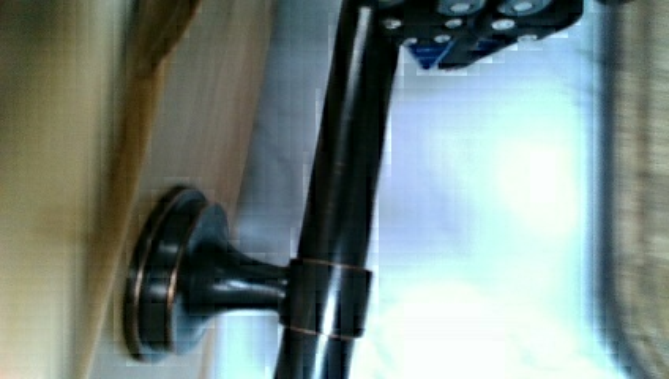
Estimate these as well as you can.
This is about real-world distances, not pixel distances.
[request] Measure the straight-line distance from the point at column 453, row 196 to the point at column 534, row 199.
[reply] Approx. 0.037m
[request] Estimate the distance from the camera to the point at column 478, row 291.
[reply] Approx. 0.220m
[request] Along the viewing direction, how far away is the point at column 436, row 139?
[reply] Approx. 0.236m
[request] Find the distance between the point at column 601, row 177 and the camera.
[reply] Approx. 0.229m
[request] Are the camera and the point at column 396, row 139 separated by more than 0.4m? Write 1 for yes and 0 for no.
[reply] 0
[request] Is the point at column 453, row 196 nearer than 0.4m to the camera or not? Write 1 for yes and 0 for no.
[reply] 1
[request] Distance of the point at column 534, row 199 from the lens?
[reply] Approx. 0.228m
